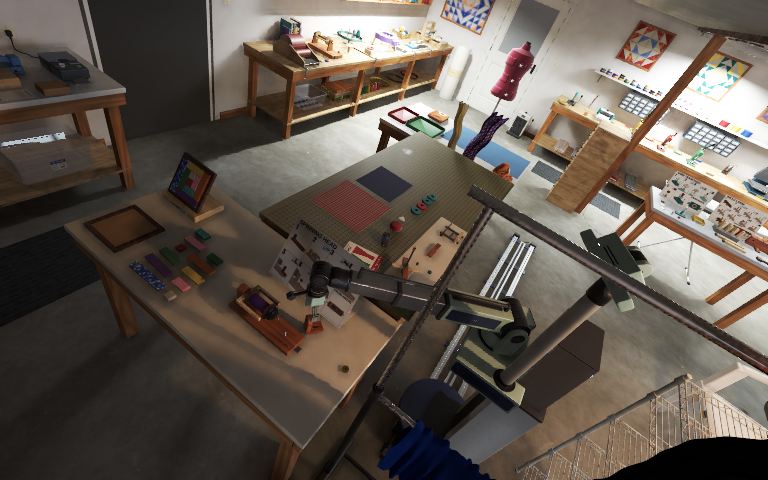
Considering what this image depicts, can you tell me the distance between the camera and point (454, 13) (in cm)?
625.1

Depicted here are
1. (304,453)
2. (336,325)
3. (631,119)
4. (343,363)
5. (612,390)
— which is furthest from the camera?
(631,119)

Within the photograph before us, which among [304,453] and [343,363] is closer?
[343,363]

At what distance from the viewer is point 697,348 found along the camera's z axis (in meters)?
3.488

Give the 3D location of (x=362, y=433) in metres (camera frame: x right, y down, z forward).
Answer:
(-0.124, 1.114, 2.046)

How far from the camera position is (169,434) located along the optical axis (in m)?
1.783

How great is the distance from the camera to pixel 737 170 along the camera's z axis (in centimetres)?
522.2

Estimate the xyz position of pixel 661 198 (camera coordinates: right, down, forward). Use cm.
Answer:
(296.0, -44.3, 378.8)

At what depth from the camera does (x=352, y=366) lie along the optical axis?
1.415 m

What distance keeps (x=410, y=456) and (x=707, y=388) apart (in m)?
2.563

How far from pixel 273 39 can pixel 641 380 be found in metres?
4.940

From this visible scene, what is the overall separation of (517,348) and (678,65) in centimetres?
593.1

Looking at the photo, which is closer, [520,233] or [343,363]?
[343,363]

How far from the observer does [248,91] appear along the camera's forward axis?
4043mm

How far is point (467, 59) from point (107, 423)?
6.749 metres

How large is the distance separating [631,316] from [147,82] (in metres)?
5.075

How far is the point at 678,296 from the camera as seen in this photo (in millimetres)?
4074

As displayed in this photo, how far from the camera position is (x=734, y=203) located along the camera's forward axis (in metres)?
3.639

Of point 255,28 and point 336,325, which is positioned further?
point 255,28

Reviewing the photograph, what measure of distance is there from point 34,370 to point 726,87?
25.267ft

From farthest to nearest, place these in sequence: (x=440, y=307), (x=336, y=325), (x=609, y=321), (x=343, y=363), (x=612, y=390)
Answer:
(x=609, y=321) → (x=612, y=390) → (x=336, y=325) → (x=343, y=363) → (x=440, y=307)

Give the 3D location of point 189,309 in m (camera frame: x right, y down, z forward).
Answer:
(-0.762, 0.272, 1.393)

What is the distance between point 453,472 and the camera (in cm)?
113.1
